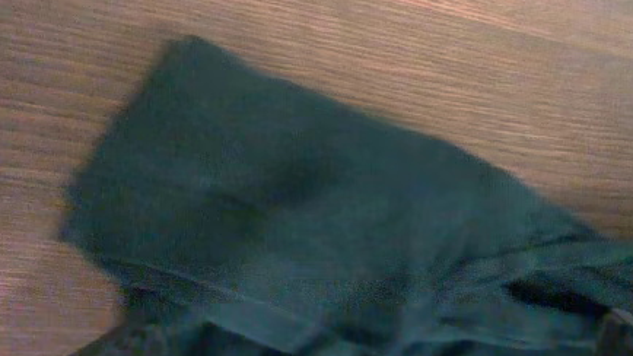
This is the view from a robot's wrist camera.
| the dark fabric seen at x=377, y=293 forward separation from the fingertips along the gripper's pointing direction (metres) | 0.072 |
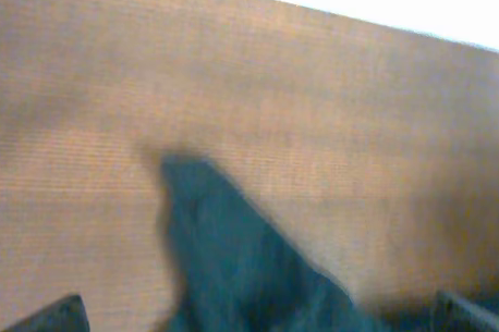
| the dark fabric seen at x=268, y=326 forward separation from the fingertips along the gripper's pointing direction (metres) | 0.078 |
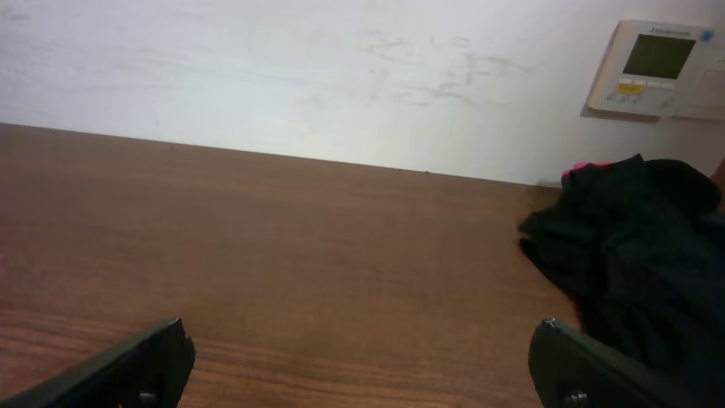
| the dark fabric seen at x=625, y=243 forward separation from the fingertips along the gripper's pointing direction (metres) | 0.260 |
